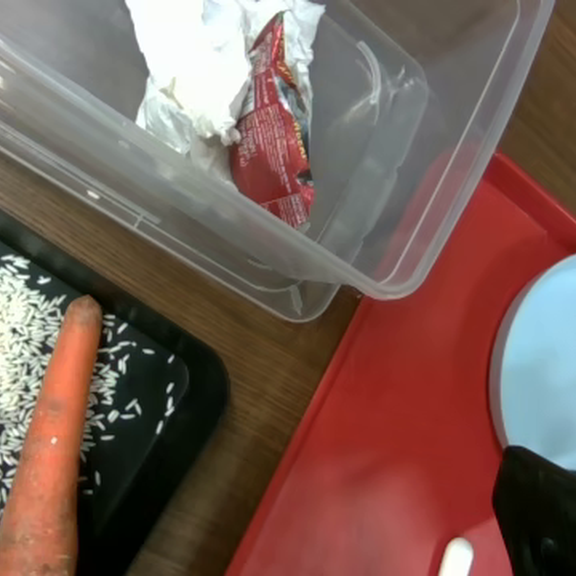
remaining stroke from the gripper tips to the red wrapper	17.9 cm
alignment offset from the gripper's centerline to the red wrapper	1.1 cm to the right, 1.7 cm up
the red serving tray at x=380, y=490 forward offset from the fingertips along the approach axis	16.5 cm
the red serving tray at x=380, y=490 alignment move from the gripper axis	8.3 cm to the right, 18.3 cm down
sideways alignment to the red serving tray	8.3 cm to the right
